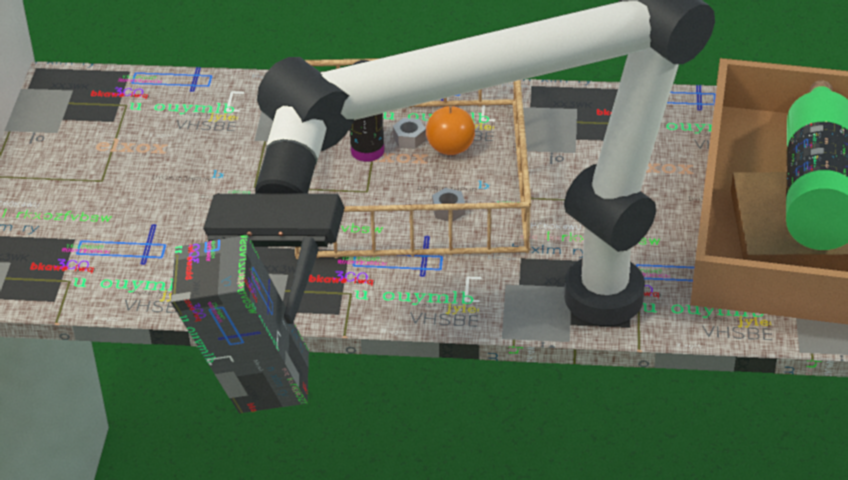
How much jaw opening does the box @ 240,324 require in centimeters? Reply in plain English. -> The box @ 240,324 is roughly 10 cm across.
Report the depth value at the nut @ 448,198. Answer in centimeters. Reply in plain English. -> The nut @ 448,198 is at a depth of 234 cm.
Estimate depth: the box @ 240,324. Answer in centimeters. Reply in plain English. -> Measured from the camera, the box @ 240,324 is 172 cm away.
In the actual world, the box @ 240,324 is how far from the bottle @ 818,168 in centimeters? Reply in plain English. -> The Euclidean distance from the box @ 240,324 to the bottle @ 818,168 measures 80 cm.
